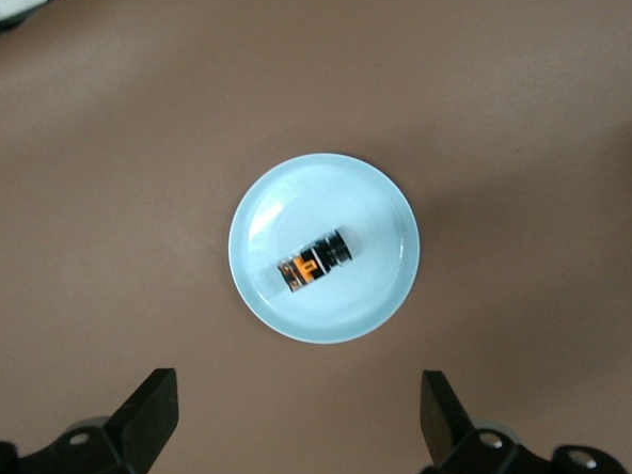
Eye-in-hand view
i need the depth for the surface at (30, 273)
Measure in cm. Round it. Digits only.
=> 42
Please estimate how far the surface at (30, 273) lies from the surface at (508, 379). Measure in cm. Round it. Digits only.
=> 51
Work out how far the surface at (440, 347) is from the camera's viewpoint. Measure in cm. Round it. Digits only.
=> 43
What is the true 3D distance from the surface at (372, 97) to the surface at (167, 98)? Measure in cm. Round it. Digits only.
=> 20
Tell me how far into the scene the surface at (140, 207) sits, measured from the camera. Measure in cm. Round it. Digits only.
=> 42
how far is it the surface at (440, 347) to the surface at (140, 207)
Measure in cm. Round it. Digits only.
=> 34
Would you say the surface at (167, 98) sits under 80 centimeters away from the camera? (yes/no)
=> yes
